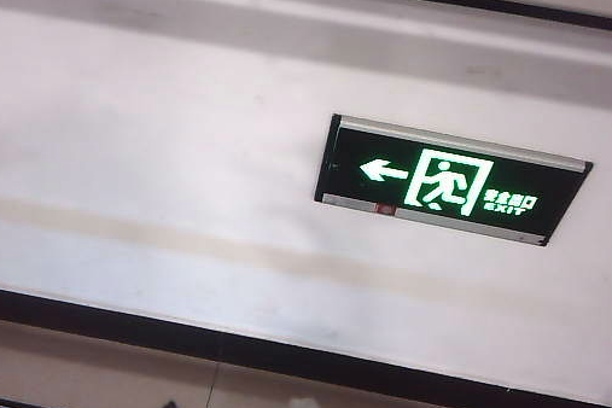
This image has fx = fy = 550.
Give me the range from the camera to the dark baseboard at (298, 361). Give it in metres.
about 1.162 m

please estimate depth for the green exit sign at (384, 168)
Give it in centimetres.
about 82.6 cm

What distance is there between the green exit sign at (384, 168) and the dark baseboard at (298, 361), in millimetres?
about 524 mm

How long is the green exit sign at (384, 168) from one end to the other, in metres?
about 0.369 m

